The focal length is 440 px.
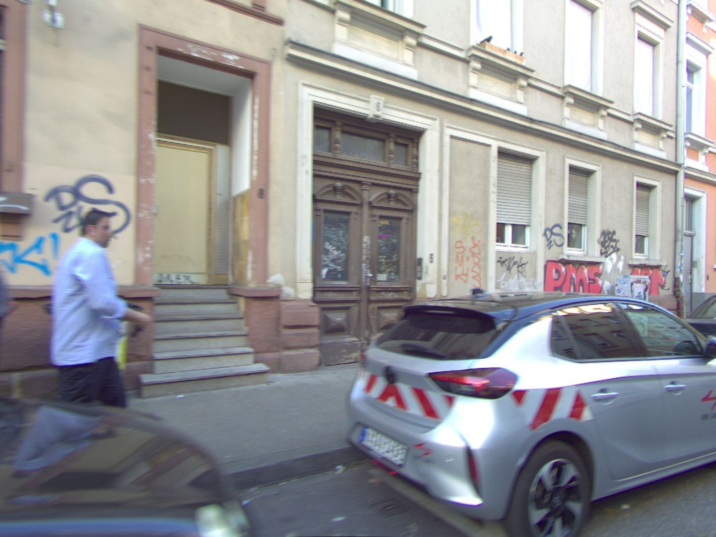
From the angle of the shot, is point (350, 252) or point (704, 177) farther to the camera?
point (704, 177)

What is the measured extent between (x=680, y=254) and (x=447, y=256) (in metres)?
9.25

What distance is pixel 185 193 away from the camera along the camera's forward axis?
626 centimetres

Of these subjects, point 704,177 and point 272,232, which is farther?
point 704,177

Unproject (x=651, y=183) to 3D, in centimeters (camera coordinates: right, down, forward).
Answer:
(748, -209, 1147)

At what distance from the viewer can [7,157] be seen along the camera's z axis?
14.1ft

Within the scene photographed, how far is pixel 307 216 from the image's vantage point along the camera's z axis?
624 cm

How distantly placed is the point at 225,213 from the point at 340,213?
1729mm

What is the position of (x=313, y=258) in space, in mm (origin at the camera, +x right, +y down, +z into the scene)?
(-656, -136, 6454)

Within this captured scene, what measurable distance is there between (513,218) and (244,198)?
216 inches

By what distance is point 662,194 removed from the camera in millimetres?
11773

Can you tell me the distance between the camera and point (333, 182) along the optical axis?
21.4 feet

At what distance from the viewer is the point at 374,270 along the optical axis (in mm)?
7114

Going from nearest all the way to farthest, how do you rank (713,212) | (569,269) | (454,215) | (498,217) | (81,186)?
(81,186) → (454,215) → (498,217) → (569,269) → (713,212)

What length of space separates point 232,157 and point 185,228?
122 centimetres

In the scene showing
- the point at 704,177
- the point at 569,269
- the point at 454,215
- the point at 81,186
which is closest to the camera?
the point at 81,186

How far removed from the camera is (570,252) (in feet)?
30.6

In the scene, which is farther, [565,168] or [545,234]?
[565,168]

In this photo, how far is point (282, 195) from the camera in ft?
19.4

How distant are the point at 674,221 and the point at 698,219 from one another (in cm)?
180

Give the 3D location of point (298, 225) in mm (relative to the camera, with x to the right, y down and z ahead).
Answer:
(-815, -566, 6005)

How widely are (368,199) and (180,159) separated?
280 cm

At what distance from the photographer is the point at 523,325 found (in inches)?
110
